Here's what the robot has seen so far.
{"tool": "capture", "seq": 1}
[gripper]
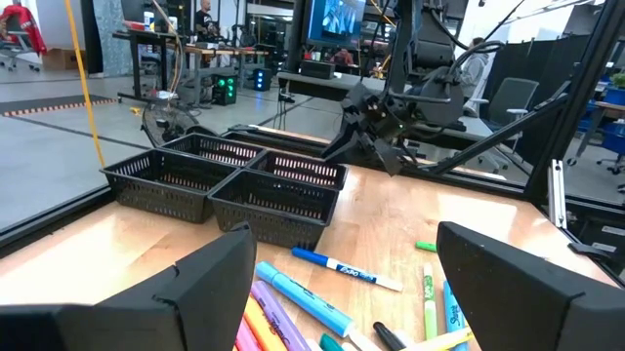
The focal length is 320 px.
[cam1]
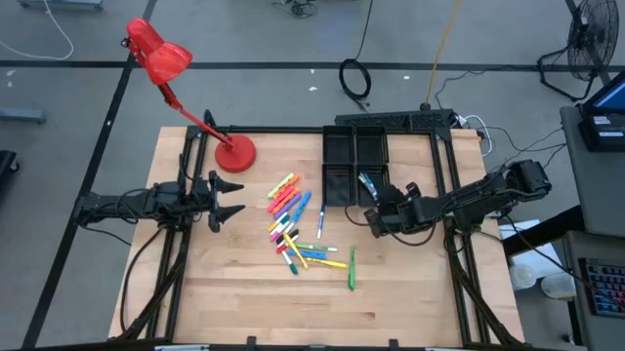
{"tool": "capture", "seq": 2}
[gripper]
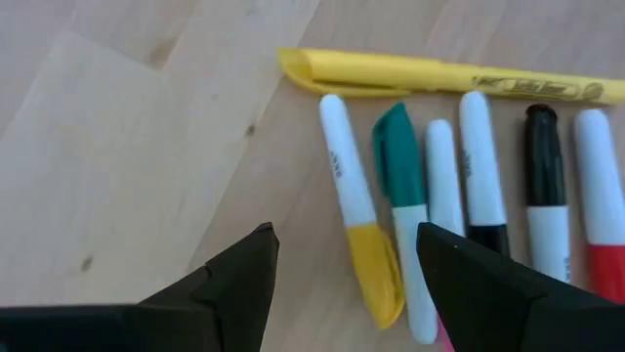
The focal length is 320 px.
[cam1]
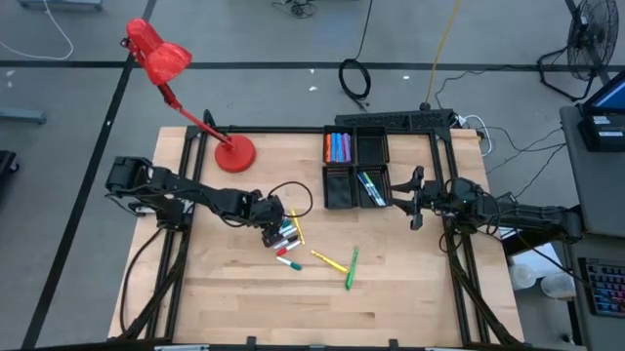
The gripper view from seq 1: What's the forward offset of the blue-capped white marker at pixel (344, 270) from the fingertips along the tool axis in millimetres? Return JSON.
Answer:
{"answer_mm": 217}
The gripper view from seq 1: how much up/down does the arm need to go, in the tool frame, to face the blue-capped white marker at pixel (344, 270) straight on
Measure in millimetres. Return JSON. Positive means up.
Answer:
{"up_mm": -173}
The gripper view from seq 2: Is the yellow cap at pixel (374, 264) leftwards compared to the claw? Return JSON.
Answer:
{"answer": false}
